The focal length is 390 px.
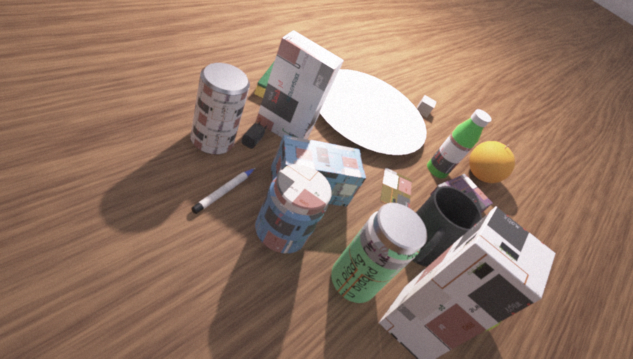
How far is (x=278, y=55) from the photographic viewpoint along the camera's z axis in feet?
1.877

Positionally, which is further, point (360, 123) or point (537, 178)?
point (537, 178)

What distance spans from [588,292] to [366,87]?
568 mm

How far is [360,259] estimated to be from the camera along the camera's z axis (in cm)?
44.8

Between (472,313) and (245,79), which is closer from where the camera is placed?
(472,313)

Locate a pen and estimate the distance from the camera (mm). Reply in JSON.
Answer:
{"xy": [220, 191], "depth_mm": 531}

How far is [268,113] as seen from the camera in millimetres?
643

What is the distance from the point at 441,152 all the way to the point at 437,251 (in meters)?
0.231

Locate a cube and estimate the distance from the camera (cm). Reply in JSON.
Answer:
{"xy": [425, 106], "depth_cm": 86.0}

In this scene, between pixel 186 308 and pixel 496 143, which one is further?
pixel 496 143

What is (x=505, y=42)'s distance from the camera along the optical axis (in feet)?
4.687

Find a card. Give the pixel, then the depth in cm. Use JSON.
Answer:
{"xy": [395, 188], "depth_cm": 67.8}

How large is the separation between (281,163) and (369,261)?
19.4 cm

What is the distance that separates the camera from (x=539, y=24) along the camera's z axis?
177.1cm

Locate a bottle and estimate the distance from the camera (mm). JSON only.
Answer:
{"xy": [458, 144], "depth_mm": 686}

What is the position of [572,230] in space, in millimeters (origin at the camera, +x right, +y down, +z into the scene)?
(521, 104, 787)

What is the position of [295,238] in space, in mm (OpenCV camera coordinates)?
(-26, 73, 484)

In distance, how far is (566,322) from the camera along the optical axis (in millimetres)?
614

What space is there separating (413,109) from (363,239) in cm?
48.1

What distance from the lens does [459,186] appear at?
27.70 inches

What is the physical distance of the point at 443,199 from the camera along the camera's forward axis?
585mm
